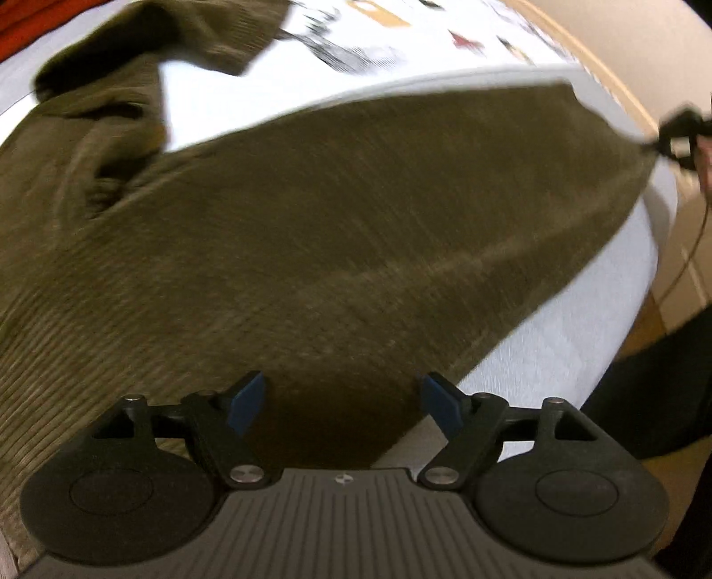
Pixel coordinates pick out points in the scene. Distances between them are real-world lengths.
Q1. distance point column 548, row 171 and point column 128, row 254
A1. Somewhere around 390 mm.

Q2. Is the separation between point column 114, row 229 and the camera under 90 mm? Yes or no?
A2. no

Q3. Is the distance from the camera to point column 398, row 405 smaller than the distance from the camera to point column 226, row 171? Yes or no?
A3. yes

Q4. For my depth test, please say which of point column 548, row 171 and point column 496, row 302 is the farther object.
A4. Point column 548, row 171 is the farther one.

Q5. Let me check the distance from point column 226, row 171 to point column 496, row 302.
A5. It comes to 218 mm.

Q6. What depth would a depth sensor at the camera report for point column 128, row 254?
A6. It's about 181 mm away.

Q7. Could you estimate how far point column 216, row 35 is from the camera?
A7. Roughly 252 mm.

